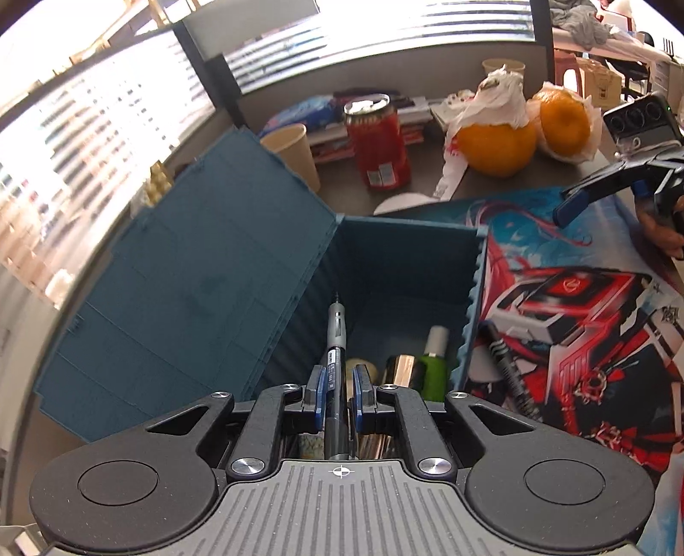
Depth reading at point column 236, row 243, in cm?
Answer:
I'd estimate 17.9 cm.
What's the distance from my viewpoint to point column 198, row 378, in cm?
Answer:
Estimated at 15.5 cm.
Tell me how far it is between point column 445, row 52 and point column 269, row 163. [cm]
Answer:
Close to 44.2 cm.
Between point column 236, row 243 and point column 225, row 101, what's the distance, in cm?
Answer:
They're about 51.6 cm apart.
